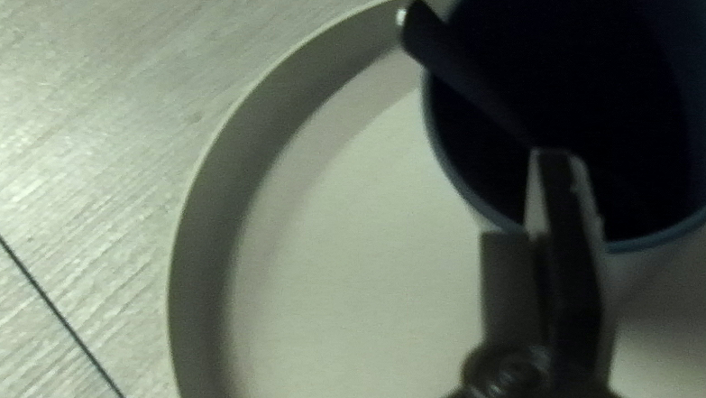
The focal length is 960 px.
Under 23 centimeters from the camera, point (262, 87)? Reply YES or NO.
NO
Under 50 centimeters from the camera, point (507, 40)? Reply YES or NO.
YES
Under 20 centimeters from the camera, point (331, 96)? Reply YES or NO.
NO
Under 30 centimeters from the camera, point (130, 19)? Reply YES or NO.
NO
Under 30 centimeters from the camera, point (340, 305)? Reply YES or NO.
NO
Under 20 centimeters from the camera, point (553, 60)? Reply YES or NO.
NO
